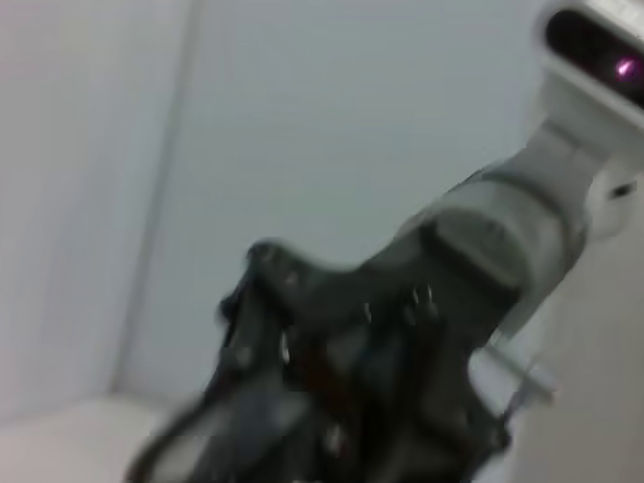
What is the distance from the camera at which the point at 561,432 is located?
1884 millimetres

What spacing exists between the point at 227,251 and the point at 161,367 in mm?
134

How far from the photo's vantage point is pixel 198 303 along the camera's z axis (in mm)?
832

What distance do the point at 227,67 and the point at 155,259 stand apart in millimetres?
205

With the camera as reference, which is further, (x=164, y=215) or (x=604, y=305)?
(x=604, y=305)

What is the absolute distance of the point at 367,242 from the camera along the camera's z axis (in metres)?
0.794

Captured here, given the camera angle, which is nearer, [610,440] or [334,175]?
[334,175]

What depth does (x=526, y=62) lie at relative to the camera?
0.770 m

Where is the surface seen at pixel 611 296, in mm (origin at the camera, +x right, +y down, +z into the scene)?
(638, 122, 1875)

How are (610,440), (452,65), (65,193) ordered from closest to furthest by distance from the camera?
(65,193) < (452,65) < (610,440)

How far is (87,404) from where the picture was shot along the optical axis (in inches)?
30.84

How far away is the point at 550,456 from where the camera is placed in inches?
74.35

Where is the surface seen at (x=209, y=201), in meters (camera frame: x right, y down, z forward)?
(-0.111, -0.040, 0.833)

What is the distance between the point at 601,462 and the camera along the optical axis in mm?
1867

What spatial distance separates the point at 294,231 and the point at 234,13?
0.226m

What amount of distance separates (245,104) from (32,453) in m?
0.381

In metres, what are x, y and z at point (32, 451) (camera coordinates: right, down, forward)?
(-0.216, 0.157, 0.634)

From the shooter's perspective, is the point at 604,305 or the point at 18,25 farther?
the point at 604,305

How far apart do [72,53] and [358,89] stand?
273 millimetres

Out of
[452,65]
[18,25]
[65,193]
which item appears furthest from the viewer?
[452,65]

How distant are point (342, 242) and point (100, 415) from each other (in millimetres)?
272

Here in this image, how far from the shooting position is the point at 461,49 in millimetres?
785

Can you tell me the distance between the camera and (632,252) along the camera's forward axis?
1874mm
